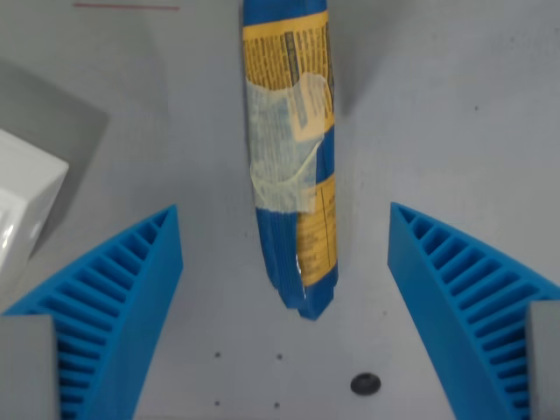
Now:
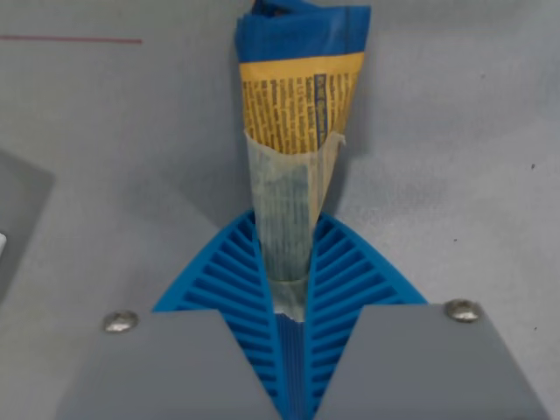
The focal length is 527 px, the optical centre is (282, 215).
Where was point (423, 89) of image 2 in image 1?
[373, 48]
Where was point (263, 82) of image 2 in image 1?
[256, 40]
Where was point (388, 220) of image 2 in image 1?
[352, 150]
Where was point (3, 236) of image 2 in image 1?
[66, 163]
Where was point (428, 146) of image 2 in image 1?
[379, 92]
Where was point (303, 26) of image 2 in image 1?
out of view
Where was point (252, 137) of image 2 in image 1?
[249, 80]
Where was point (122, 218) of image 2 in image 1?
[152, 150]
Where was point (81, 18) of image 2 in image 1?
out of view
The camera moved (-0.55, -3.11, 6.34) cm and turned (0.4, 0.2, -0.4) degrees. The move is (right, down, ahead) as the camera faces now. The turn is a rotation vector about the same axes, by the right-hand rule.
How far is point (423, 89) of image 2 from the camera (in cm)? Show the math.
Same point in image 1: (373, 48)
Lens distortion: small
With the camera's turn undone = (373, 48) rotated by (-0.4, -0.2, 0.4) degrees = (372, 53)
Shift in x = 372 - 423 = -51 px
Pixels from centre = 372 - 282 = 90 px
Depth = (focal length * move right - pixels from centre * move ahead) / shift = (527 * (-0.55) - 90 * 6.34) / (-51) = (-289.85 - 570.6) / (-51) = -860.45 / (-51) = 16.9 cm
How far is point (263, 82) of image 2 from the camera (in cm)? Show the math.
Same point in image 1: (256, 40)
Lens distortion: small
With the camera's turn undone = (256, 40) rotated by (-0.4, -0.2, 0.4) degrees = (255, 44)
Shift in y = 44 - 82 = -38 px
Pixels from centre = 44 - 215 = -171 px
Depth = (focal length * move down - pixels from centre * move ahead) / shift = (527 * (-3.11) - (-171) * 6.34) / (-38) = (-1638.97 - (-1084.14)) / (-38) = -554.83 / (-38) = 14.6 cm
